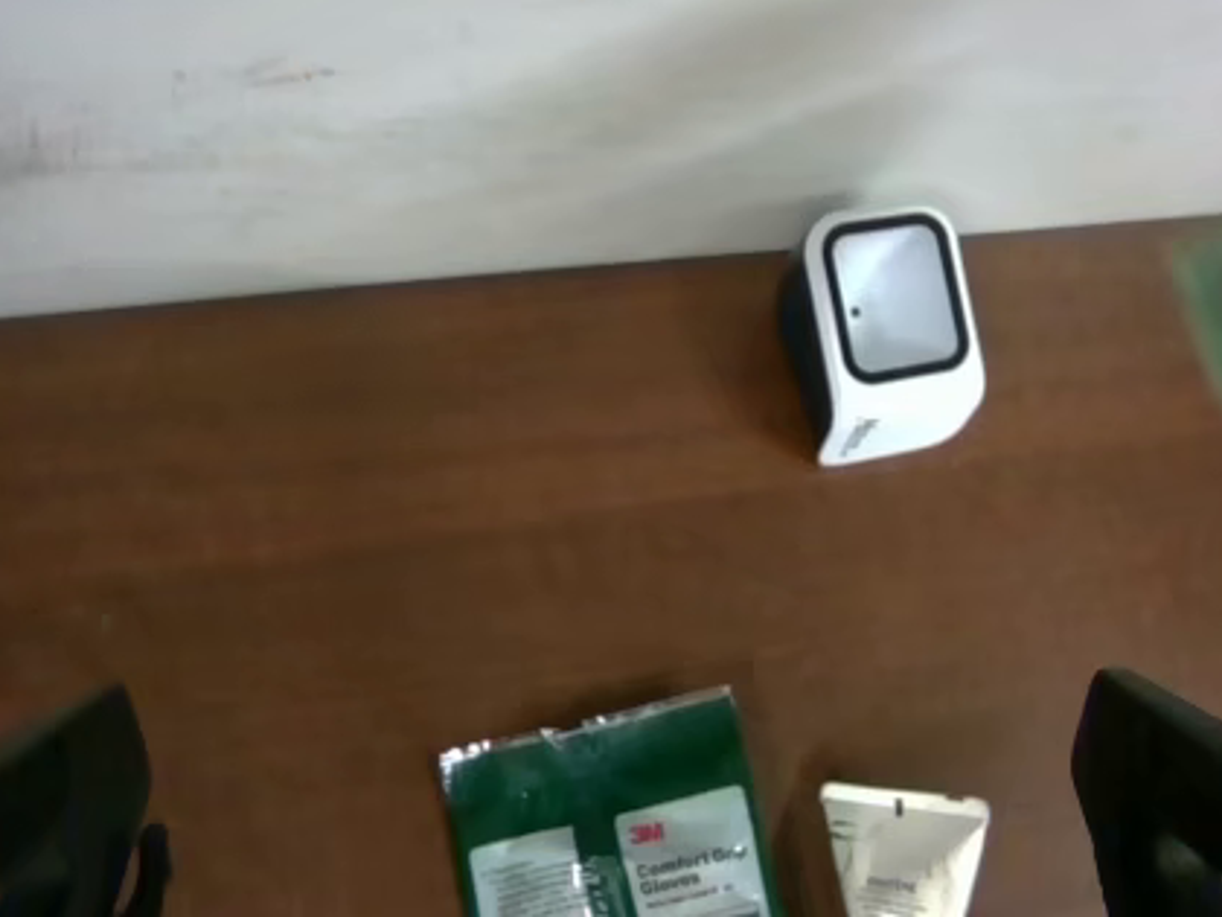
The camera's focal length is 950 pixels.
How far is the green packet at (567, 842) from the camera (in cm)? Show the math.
True size: about 14.0 cm
Edge pixels: (456, 867), (755, 801)
Apparent size = sqrt((755 - 456)^2 + (867 - 801)^2) = 306 px
Distance = focal length * true size / apparent size = 950 * 14.0 / 306 = 43.5 cm
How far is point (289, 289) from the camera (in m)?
0.54
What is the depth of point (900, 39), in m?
0.43
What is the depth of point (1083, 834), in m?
0.47
